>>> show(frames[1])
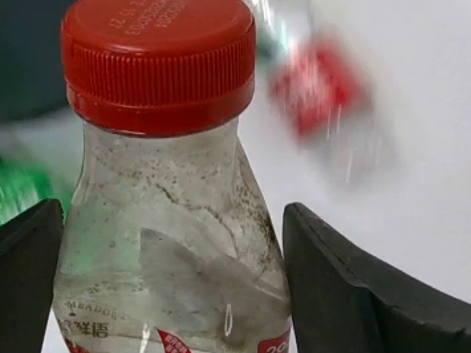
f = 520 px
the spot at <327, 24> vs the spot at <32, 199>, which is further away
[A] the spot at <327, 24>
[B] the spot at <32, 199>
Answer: A
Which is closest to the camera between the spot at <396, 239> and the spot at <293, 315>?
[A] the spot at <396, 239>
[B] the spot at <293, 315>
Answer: B
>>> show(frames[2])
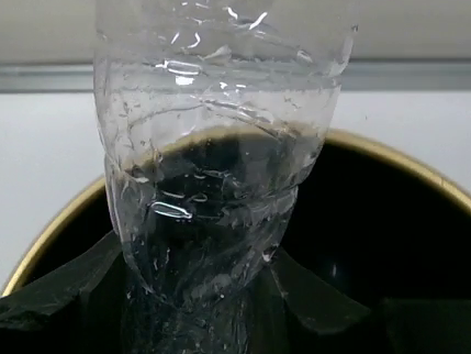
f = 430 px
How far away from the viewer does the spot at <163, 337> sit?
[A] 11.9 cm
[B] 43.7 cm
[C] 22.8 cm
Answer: A
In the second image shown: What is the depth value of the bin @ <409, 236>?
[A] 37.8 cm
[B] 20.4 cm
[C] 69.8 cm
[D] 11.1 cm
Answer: B
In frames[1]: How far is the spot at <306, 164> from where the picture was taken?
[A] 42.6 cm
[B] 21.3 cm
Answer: A
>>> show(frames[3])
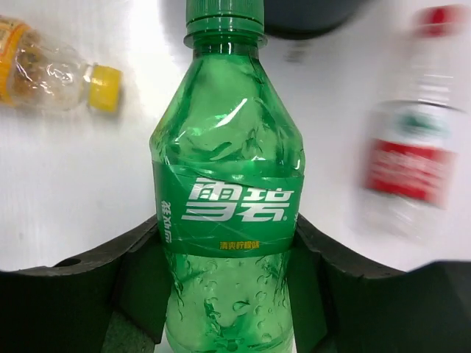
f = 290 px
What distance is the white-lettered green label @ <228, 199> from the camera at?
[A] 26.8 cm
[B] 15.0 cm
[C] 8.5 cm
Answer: C
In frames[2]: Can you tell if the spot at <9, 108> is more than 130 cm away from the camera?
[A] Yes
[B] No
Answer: B
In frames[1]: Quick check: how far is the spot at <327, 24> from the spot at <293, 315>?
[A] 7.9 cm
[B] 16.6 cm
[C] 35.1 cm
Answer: C
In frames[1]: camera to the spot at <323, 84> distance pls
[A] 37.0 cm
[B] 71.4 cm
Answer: A
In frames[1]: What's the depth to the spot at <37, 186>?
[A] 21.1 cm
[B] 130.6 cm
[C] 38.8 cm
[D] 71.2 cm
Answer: C
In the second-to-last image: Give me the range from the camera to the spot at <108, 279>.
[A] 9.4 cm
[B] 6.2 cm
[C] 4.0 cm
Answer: A
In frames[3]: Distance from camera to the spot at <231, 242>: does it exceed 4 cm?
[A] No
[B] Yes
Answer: B
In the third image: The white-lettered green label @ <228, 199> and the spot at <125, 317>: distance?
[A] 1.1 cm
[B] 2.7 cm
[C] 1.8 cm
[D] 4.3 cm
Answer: D
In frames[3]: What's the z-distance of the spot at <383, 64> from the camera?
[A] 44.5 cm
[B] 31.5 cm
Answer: B
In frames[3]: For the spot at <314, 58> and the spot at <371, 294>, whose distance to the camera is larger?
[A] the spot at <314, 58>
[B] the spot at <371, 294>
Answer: A
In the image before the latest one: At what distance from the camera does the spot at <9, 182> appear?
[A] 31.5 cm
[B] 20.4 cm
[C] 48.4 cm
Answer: C
